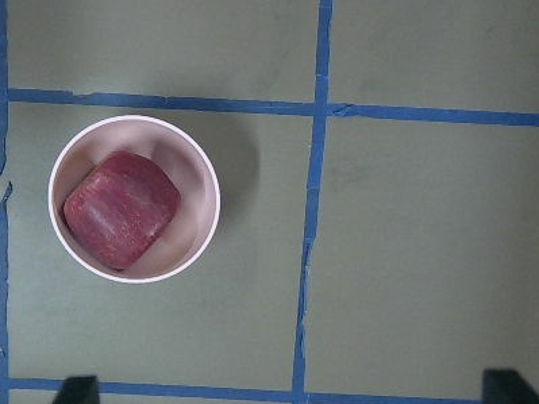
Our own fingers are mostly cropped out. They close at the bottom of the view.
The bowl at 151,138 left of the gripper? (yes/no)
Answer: yes
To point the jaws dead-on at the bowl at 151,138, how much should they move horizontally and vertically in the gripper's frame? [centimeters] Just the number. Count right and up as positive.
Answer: -8.2, 4.2
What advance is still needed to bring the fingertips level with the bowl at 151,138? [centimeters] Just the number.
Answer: 32.4
